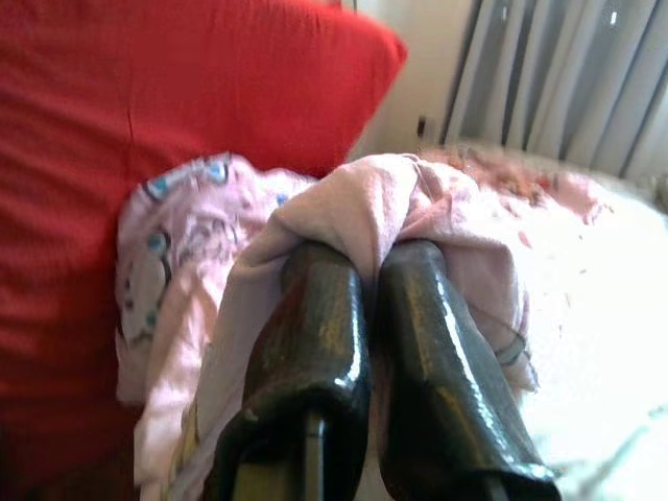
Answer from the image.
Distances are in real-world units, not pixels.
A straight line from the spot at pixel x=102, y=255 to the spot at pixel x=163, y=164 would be 19.2 cm long.
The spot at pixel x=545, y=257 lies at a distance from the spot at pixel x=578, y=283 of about 8.6 cm.
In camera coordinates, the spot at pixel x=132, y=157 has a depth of 67.5 cm.
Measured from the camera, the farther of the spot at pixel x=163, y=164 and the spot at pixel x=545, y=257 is the spot at pixel x=545, y=257.
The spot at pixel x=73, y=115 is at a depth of 55.3 cm.
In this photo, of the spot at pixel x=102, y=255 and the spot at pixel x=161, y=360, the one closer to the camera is the spot at pixel x=161, y=360.
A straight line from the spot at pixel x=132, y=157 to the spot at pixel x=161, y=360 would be 32.6 cm long.
